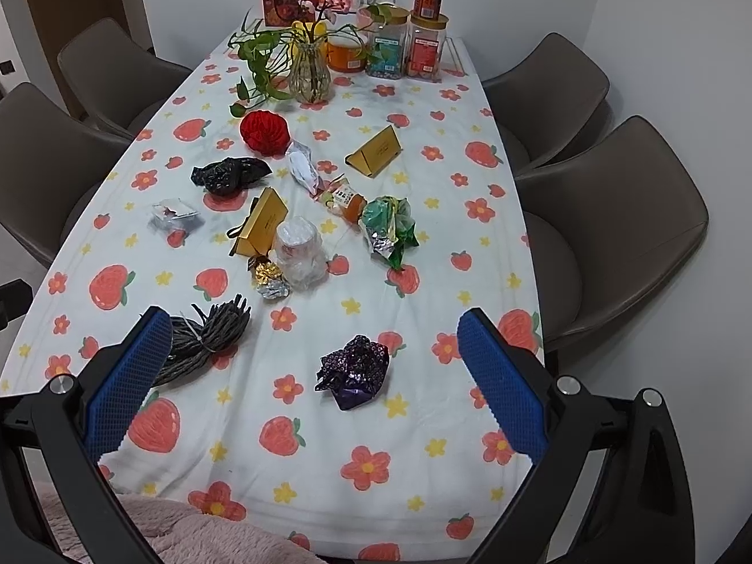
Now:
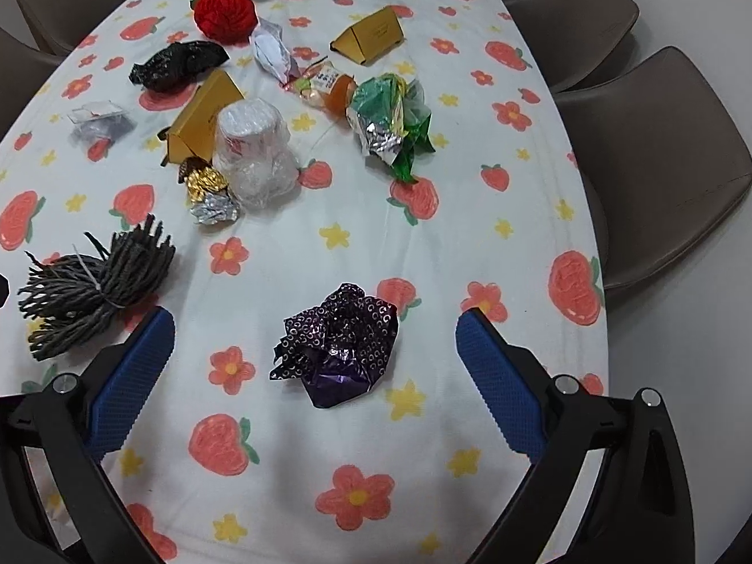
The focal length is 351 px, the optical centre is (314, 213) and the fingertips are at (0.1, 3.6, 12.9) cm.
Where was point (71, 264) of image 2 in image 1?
[176, 323]
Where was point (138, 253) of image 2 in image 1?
[234, 318]
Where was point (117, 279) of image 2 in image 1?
[217, 334]
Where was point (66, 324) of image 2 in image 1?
[174, 363]
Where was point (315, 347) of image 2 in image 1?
[341, 371]
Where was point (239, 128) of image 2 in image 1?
[292, 240]
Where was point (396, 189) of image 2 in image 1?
[391, 274]
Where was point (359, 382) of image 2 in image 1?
[367, 393]
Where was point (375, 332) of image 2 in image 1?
[375, 362]
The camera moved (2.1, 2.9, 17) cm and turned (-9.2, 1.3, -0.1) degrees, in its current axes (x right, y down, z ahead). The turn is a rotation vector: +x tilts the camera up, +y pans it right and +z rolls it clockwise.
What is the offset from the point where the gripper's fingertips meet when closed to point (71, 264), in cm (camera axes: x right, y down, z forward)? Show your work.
Same point in image 1: (176, 323)
Lens distortion: too large to triangulate
Depth ≈ 24.7 cm
Right of the camera ≈ -20.9 cm
Down from the camera ≈ 4.4 cm
From the fingertips = (right, down, depth) − fingertips = (-20.9, 4.4, 24.7) − (0.1, 3.6, 12.9) = (-21.0, 0.8, 11.8) cm
Between the fingers? no
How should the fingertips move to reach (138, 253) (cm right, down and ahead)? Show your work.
Same point in image 1: (234, 318)
Lens distortion: too large to triangulate
Depth ≈ 22.9 cm
Right of the camera ≈ -12.7 cm
Down from the camera ≈ 2.9 cm
From the fingertips = (right, down, depth) − fingertips = (-12.7, 2.9, 22.9) − (0.1, 3.6, 12.9) = (-12.8, -0.7, 10.0) cm
Between the fingers? no
